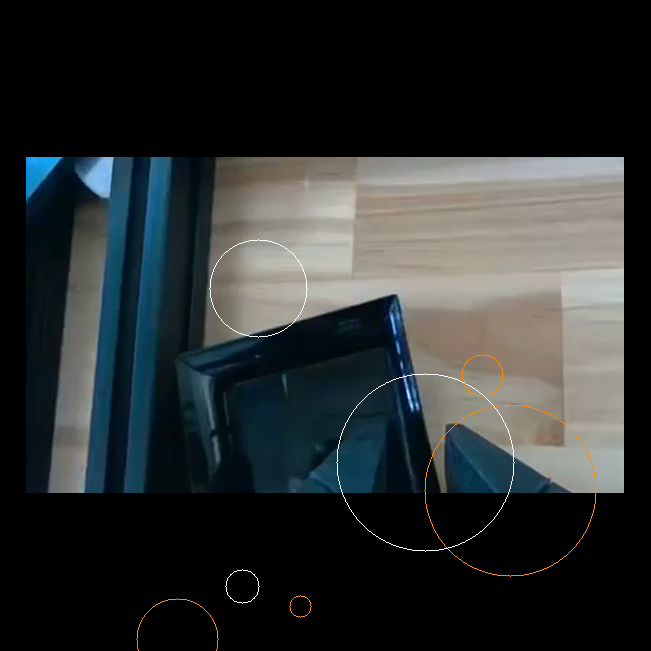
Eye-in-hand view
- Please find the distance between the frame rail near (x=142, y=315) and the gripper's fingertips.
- Approximately 8.0 centimetres.
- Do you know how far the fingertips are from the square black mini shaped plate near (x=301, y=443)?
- Approximately 3.2 centimetres.
